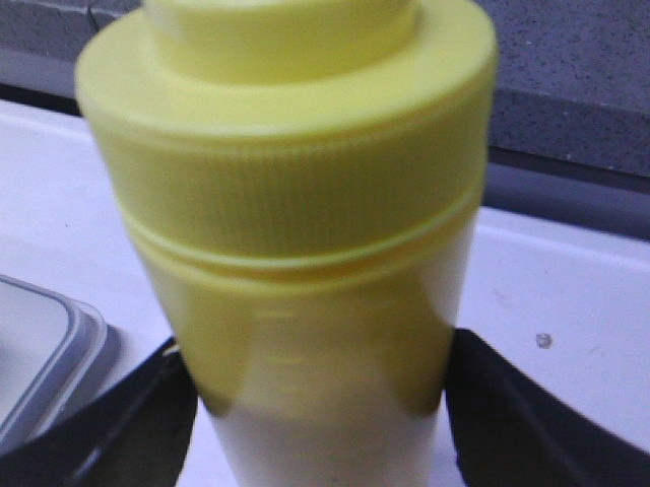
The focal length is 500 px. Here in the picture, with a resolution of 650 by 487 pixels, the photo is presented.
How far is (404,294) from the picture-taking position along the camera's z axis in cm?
8.1

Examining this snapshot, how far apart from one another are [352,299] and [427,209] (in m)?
0.018

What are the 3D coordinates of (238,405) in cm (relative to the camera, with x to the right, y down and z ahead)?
(-1.5, 3.2, 9.2)

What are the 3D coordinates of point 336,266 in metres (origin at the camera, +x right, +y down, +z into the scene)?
(0.002, 0.005, 0.071)

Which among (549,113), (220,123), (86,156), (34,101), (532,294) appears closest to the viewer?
(220,123)

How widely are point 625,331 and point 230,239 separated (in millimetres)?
286

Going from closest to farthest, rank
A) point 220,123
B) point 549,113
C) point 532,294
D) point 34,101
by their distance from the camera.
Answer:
point 220,123 → point 549,113 → point 532,294 → point 34,101

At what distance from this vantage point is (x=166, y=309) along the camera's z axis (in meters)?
0.088

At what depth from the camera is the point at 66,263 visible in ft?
1.029

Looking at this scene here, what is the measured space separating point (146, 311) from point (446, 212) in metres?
0.246

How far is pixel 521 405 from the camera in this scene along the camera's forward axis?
8.2 cm

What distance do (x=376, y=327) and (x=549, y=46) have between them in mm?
282

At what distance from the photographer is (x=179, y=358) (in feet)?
0.322

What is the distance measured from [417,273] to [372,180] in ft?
0.080

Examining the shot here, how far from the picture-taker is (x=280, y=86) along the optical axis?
65mm

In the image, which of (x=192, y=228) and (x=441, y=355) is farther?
(x=441, y=355)

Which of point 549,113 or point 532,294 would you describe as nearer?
point 549,113

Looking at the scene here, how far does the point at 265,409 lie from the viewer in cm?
9.0

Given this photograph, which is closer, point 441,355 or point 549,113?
point 441,355

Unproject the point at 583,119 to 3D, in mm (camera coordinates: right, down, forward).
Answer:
(139, -60, 268)

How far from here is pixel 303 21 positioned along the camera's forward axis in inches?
2.40

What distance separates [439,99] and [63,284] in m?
0.296

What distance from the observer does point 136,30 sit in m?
0.082
